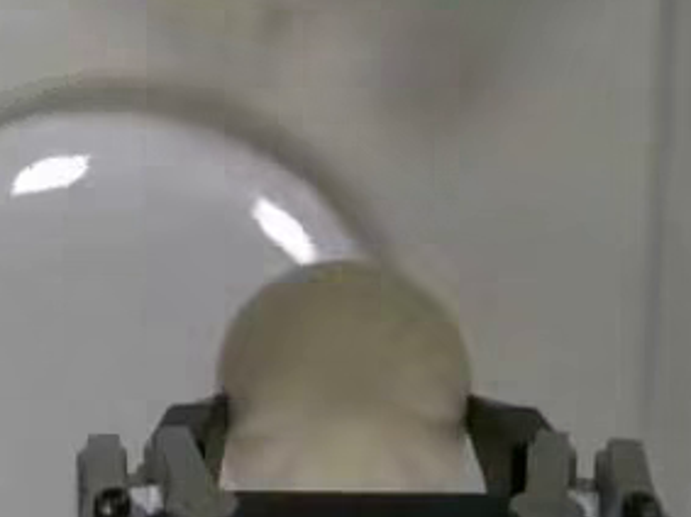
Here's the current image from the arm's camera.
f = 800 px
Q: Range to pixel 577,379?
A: Approx. 49.4 cm
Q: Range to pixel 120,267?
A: Approx. 41.8 cm
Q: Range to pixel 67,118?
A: Approx. 39.8 cm
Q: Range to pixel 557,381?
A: Approx. 49.1 cm
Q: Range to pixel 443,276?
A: Approx. 47.2 cm
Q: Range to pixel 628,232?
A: Approx. 50.3 cm
